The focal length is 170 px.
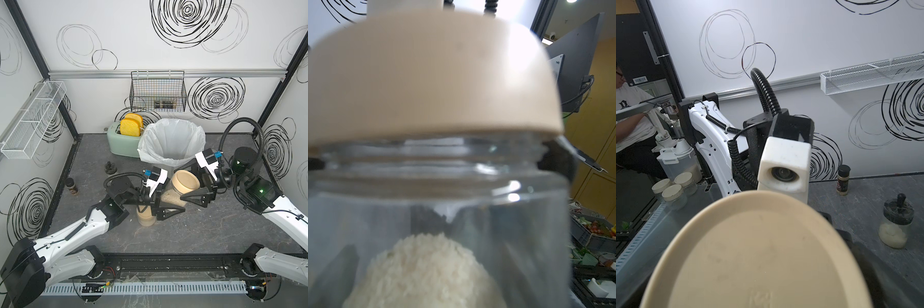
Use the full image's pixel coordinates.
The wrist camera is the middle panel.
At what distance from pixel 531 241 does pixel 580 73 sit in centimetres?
60.9

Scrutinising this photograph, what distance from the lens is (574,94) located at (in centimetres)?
56.5

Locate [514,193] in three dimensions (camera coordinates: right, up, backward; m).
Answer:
(0.018, -0.014, -0.069)

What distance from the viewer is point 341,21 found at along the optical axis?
460 millimetres

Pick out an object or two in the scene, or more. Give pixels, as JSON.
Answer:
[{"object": "moldy rice", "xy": [422, 266]}]

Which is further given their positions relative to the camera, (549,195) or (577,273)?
(577,273)

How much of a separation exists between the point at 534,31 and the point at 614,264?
87.5cm

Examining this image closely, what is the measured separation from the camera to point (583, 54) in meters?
0.556

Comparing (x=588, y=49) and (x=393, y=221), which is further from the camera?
(x=588, y=49)

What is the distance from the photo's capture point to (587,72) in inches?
21.23

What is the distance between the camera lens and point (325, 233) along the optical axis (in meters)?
0.054

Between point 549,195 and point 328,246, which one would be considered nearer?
point 328,246

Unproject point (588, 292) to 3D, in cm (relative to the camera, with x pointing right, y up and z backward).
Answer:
(39.3, -41.6, -64.2)

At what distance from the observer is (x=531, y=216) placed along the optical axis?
0.073 metres

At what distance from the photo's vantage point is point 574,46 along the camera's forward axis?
59.4cm

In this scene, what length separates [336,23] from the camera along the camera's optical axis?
0.458m

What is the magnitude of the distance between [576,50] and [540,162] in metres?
0.657

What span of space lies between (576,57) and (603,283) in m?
0.724
